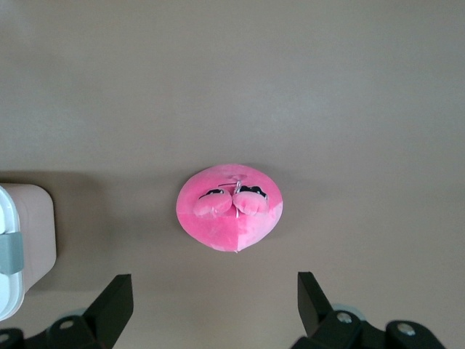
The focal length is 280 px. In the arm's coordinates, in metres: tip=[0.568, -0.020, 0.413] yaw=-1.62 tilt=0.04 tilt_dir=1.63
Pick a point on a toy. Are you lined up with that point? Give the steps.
Toy: pixel (229, 203)
Where the gripper would land: (231, 196)
Offset right in the image ≈ -0.003 m
Offset up in the image ≈ -0.010 m
Image right, in the arm's axes = (cos(yaw), sin(yaw)) = (cos(-1.62), sin(-1.62)) = (-0.049, -0.999)
Image up, in the arm's axes = (-sin(yaw), cos(yaw)) = (0.999, -0.049)
Move = offset right × image right + offset up × image up = -0.003 × (-0.049, -0.999) + (-0.010) × (0.999, -0.049) = (-0.010, 0.003) m
Target = tip + move = (0.568, -0.020) + (-0.010, 0.003) = (0.558, -0.017) m
Length of the move = √((-0.010)² + 0.003²) = 0.010 m
Lined up (within 0.02 m)? 0.010 < 0.02, so yes
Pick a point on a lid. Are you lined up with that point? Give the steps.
Lid: pixel (11, 259)
Where the gripper would land: (231, 196)
Offset right in the image ≈ -0.349 m
Offset up in the image ≈ -0.099 m
Image right, in the arm's axes = (cos(yaw), sin(yaw)) = (cos(-1.62), sin(-1.62)) = (-0.049, -0.999)
Image up, in the arm's axes = (-sin(yaw), cos(yaw)) = (0.999, -0.049)
Move = offset right × image right + offset up × image up = -0.349 × (-0.049, -0.999) + (-0.099) × (0.999, -0.049) = (-0.082, 0.354) m
Target = tip + move = (0.568, -0.020) + (-0.082, 0.354) = (0.486, 0.334) m
Length of the move = √((-0.082)² + 0.354²) = 0.363 m
Lined up (within 0.02 m)? 0.363 ≥ 0.02, so no
